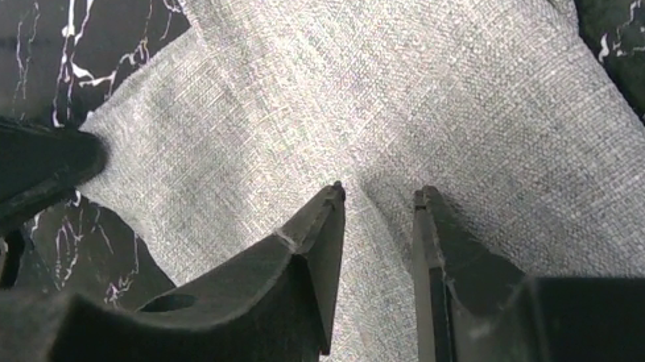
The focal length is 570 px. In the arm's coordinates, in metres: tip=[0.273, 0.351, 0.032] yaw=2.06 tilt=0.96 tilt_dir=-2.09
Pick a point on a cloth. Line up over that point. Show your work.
Cloth: at (380, 66)
Where the gripper would land: (392, 192)
Offset right in the picture ≈ -0.003 m
Offset up in the picture ≈ 0.035 m
Picture right, in the arm's axes = (cos(yaw), sin(yaw)) = (cos(2.06), sin(2.06)) = (-0.470, 0.883)
Picture up, in the arm's axes = (-sin(yaw), cos(yaw)) = (-0.883, -0.470)
Move = offset right × picture right + offset up × picture up = -0.003 × (-0.470, 0.883) + 0.035 × (-0.883, -0.470) = (-0.029, -0.019) m
Goal = tip + move = (0.273, 0.351) + (-0.029, -0.019) = (0.244, 0.332) m
Distance to move = √((-0.029)² + (-0.019)²) = 0.035 m
Lined up before the move (within 0.02 m)? 0.035 ≥ 0.02, so no
